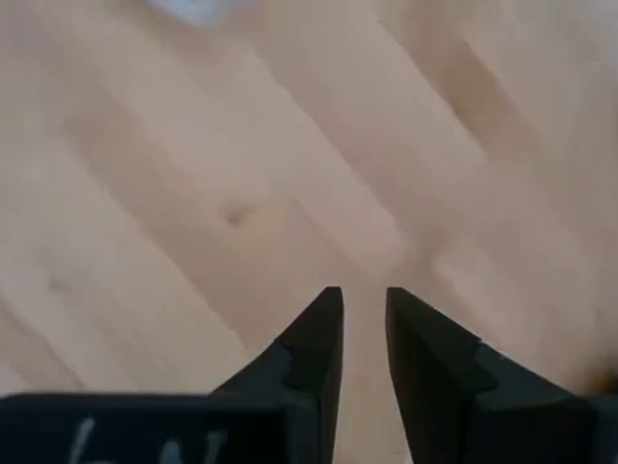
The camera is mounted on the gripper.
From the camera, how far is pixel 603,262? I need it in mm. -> 332
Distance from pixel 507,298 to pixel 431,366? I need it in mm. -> 282
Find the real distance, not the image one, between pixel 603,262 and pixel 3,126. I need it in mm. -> 468
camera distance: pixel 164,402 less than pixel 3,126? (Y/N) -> Y
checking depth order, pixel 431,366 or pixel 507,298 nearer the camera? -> pixel 431,366
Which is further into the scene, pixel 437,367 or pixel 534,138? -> pixel 534,138
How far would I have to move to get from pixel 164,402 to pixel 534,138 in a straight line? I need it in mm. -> 369
